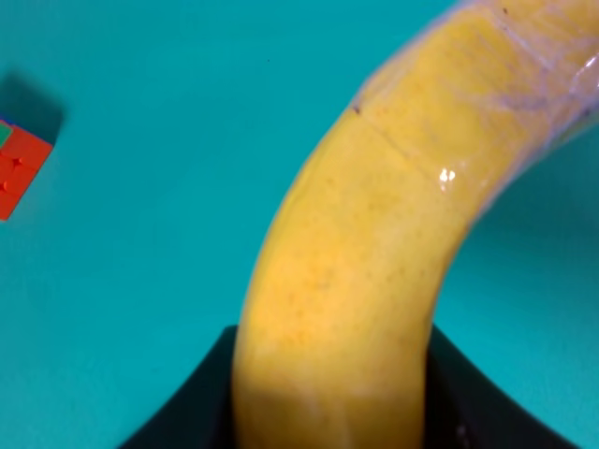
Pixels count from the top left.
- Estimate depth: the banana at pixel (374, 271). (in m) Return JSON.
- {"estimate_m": 0.082}
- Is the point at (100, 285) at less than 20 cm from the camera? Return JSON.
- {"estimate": false}
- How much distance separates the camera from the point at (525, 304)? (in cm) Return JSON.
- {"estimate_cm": 28.7}
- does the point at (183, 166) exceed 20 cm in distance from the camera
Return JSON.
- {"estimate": true}
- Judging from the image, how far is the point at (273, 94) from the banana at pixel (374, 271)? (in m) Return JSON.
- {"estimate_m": 0.260}
